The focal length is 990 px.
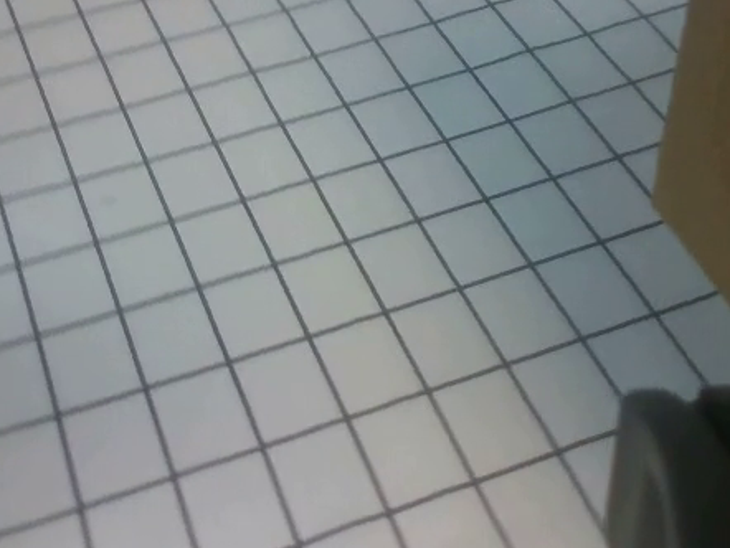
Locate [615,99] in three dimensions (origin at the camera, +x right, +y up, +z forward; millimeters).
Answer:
(142, 99, 581)

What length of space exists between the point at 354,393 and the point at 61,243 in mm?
168

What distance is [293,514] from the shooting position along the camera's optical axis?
408 millimetres

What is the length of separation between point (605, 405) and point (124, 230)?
0.247 meters

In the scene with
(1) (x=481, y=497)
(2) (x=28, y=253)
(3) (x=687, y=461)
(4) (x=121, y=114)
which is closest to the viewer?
(3) (x=687, y=461)

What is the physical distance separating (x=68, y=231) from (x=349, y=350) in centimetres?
15.7

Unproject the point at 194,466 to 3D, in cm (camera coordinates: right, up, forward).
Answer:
(-7.2, -8.1, 41.8)

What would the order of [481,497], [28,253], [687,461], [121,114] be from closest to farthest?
[687,461] < [481,497] < [28,253] < [121,114]

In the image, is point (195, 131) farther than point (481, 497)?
Yes

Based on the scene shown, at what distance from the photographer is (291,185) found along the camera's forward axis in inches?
20.79

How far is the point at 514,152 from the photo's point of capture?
0.551 metres

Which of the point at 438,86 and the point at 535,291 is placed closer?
the point at 535,291

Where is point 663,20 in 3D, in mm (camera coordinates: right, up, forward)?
(182, 155, 628)

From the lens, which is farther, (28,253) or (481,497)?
(28,253)

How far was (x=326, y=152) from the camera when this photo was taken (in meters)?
0.545

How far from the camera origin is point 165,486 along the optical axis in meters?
0.411

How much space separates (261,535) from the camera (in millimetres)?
400

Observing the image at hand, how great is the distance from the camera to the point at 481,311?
0.482 m

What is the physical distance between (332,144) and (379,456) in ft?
0.637

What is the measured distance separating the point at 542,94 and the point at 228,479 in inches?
11.72

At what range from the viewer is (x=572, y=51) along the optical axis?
606mm

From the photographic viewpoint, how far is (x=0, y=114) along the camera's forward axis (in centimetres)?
54.9
